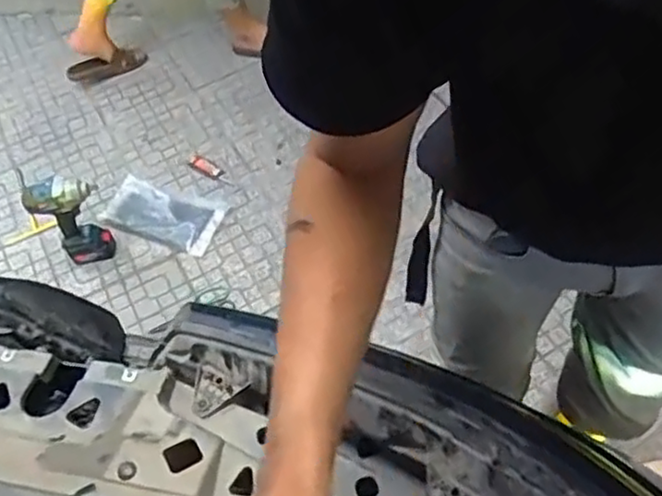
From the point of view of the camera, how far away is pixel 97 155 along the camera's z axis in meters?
2.033

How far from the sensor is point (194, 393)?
0.741 metres

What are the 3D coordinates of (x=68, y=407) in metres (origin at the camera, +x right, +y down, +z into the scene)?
(-0.274, 0.167, 0.717)

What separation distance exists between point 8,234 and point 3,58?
83.4 cm

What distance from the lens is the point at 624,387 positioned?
2.646ft

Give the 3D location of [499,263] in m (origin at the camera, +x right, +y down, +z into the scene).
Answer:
(0.165, 0.015, 0.669)

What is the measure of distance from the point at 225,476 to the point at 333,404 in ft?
0.848

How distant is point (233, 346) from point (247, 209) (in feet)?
3.657

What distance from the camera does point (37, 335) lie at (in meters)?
0.839

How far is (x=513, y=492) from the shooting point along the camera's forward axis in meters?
0.586

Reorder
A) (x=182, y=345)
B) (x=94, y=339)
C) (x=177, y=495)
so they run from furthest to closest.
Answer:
(x=94, y=339) → (x=182, y=345) → (x=177, y=495)

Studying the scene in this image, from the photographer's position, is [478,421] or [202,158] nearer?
[478,421]

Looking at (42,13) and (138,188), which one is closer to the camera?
(138,188)

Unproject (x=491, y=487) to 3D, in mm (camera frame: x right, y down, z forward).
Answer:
(140, 209, 600)

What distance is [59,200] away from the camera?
160.9cm

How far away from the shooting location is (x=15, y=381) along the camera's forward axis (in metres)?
0.739

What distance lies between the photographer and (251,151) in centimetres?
195.8

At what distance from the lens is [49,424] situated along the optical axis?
0.695 metres

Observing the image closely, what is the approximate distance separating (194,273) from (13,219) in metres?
0.581

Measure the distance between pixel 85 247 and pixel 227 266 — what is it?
14.82 inches

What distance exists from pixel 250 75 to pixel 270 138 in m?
0.285

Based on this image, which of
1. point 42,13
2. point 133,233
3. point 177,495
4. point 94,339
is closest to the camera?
point 177,495
